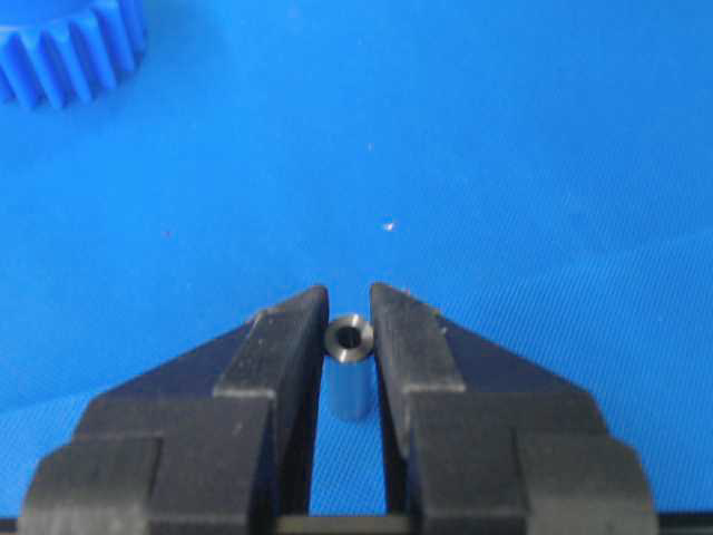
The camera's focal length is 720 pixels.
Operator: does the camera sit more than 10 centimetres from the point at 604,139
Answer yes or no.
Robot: yes
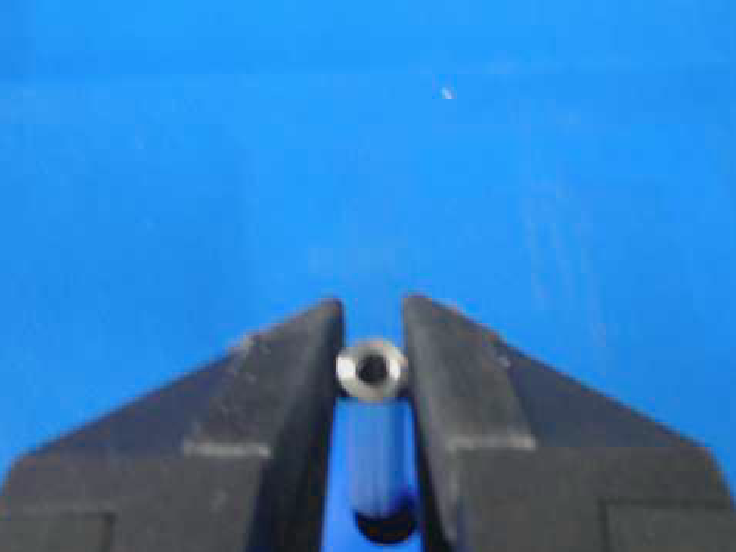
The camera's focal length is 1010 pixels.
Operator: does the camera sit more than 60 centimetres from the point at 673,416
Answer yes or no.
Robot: no
